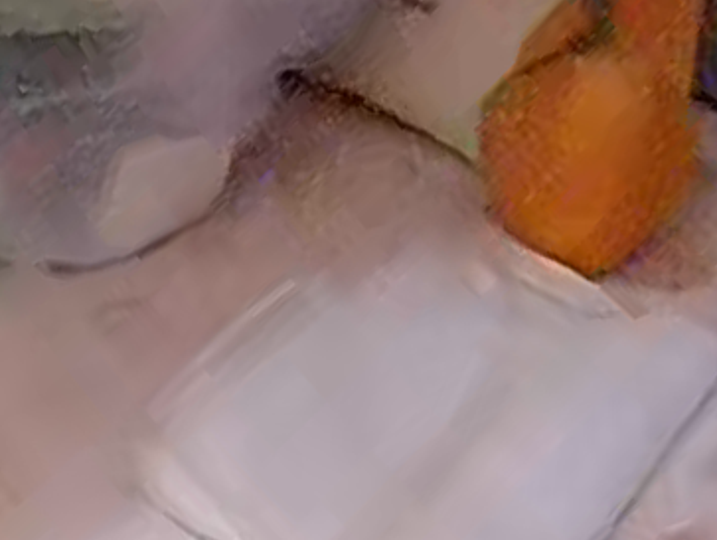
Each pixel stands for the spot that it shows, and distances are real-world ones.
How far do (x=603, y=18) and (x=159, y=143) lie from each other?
1.076 ft

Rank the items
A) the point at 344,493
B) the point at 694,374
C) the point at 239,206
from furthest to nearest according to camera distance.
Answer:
the point at 239,206, the point at 694,374, the point at 344,493

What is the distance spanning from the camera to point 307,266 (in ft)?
3.13

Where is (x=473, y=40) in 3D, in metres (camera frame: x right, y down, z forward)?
(0.093, -0.186, 1.090)

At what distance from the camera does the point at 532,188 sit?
1064 millimetres

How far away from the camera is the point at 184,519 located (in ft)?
2.39

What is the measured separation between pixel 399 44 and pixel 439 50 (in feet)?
0.12

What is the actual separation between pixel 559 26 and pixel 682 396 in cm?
31.8

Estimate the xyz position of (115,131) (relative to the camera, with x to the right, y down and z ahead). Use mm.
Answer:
(-166, -94, 908)

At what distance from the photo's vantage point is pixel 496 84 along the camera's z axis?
1.09 m

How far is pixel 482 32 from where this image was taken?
107.7 centimetres

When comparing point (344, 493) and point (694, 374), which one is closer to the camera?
point (344, 493)

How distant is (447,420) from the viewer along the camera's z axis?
0.74 metres

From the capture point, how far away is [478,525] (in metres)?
0.71

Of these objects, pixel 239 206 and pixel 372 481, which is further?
pixel 239 206

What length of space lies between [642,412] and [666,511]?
6.9 cm

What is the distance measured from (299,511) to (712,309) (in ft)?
1.06

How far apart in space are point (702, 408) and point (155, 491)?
0.33m

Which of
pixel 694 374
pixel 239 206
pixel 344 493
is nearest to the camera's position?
pixel 344 493

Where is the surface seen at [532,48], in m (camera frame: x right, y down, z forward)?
(0.134, -0.170, 1.035)

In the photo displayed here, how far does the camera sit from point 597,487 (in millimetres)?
750

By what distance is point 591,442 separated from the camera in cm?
77.6
